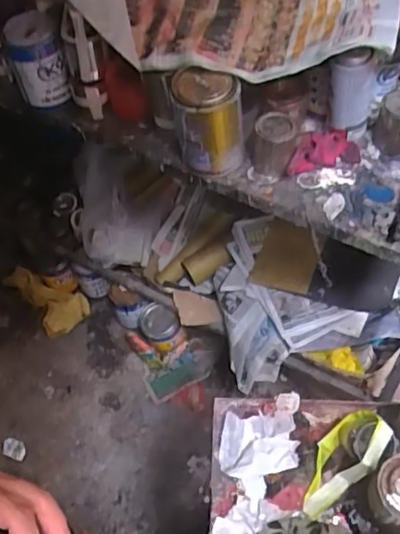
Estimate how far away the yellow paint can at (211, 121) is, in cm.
90.8
